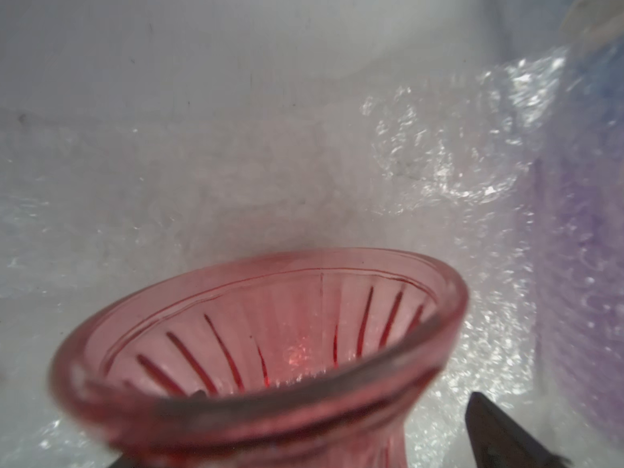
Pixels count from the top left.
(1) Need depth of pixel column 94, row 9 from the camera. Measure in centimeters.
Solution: About 9.8 cm.
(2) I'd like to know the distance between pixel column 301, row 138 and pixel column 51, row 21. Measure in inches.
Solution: I get 3.7 in.
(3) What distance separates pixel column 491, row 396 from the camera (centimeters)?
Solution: Depth: 17.4 cm.
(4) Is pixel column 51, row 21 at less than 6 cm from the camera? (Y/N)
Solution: N
